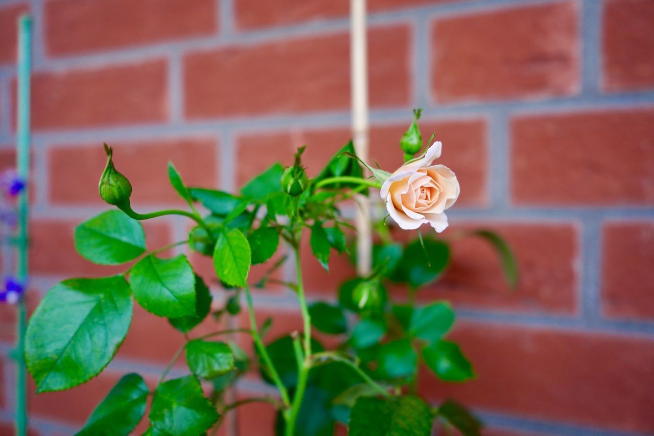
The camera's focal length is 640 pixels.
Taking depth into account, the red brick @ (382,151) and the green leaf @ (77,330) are 0.379 m apart.
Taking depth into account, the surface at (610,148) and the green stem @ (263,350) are 0.358 m apart.
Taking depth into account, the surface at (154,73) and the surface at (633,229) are 0.522 m apart.
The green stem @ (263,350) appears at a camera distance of 0.362 m.
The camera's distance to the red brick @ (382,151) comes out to 0.620 m.
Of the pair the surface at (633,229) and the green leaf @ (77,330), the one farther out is the surface at (633,229).
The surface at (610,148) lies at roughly 0.543 m from the camera.
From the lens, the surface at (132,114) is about 0.734 m away.
